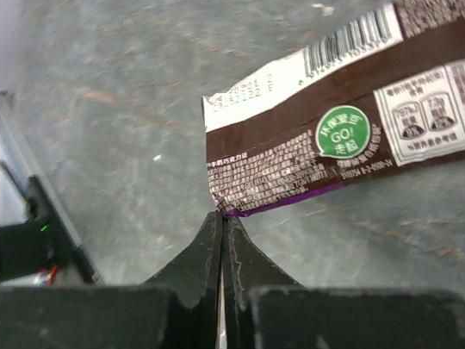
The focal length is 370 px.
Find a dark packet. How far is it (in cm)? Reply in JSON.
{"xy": [449, 78], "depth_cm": 10.3}
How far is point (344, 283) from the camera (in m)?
0.160
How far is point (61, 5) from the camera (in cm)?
37.2
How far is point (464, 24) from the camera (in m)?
0.103
